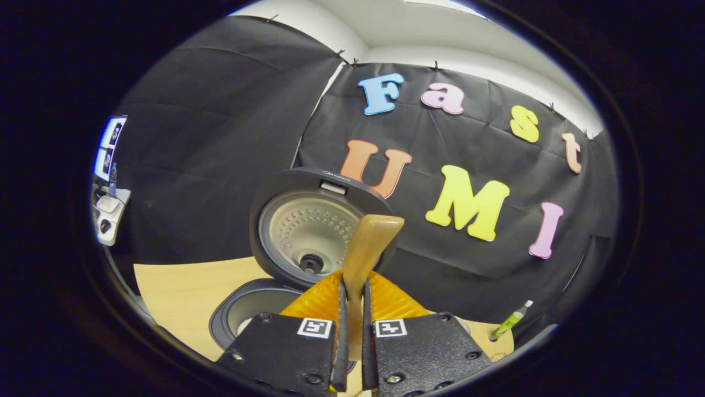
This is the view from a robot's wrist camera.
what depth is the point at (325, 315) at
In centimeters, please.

7.8 cm

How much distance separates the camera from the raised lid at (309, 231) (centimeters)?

25.3 cm

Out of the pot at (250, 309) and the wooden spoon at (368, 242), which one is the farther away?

the pot

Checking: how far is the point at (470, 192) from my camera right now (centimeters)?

65.2 cm

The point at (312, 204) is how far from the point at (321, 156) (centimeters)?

72.4 cm

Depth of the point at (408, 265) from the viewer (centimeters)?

70.2 cm

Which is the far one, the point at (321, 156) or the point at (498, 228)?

the point at (321, 156)

